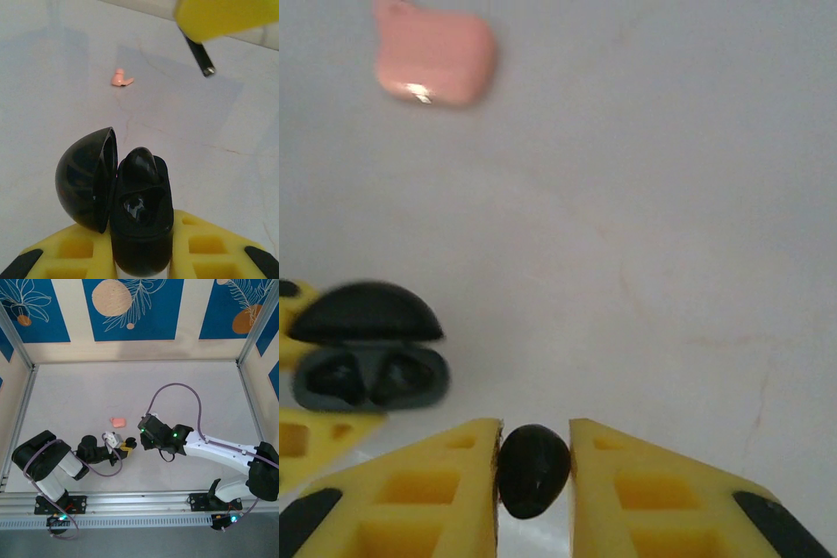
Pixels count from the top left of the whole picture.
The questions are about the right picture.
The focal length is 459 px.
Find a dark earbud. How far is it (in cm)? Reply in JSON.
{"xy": [533, 467], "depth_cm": 8.3}
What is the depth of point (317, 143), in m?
0.250
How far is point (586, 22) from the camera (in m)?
0.232
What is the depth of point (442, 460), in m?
0.072
